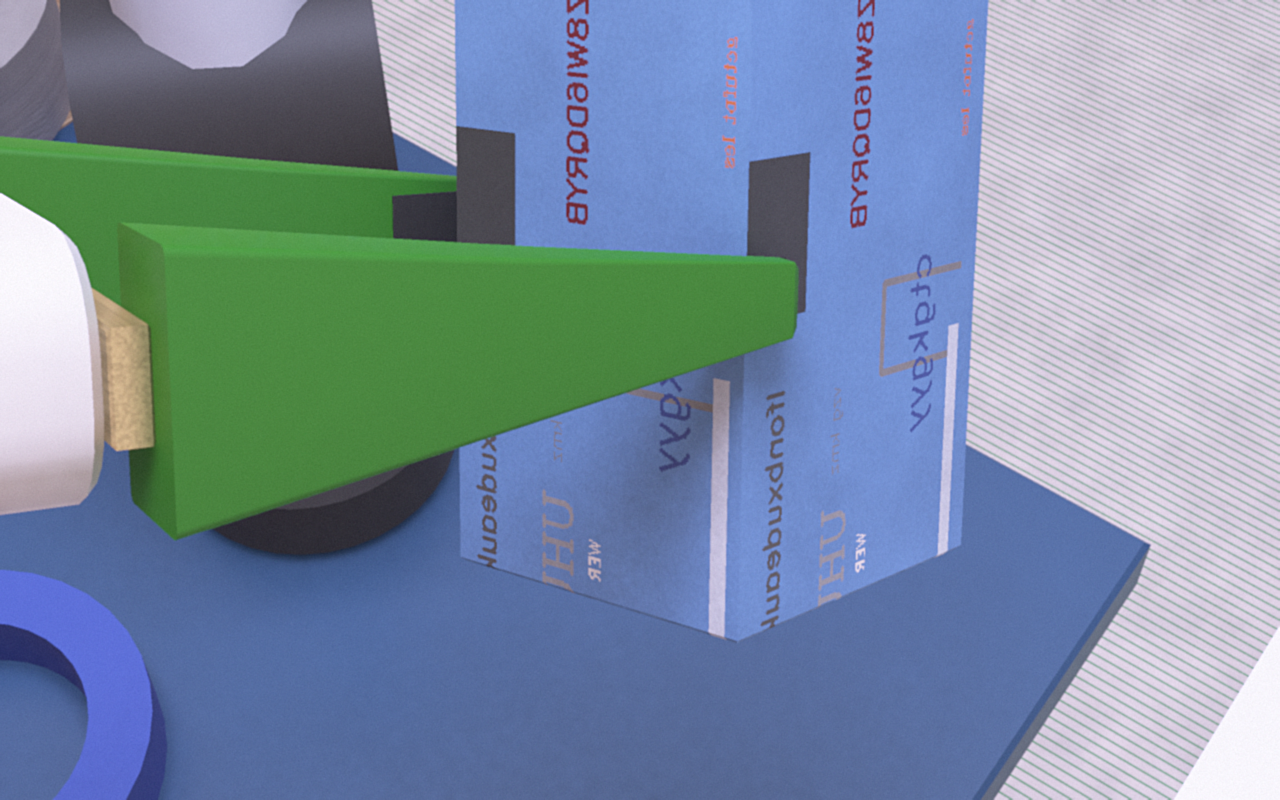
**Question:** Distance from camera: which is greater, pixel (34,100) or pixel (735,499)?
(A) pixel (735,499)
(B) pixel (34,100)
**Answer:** B

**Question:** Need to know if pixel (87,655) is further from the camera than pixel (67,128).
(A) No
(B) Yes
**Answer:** A

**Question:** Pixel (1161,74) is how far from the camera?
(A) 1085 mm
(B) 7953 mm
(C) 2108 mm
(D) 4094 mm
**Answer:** C

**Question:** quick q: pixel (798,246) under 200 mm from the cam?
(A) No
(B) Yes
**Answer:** A

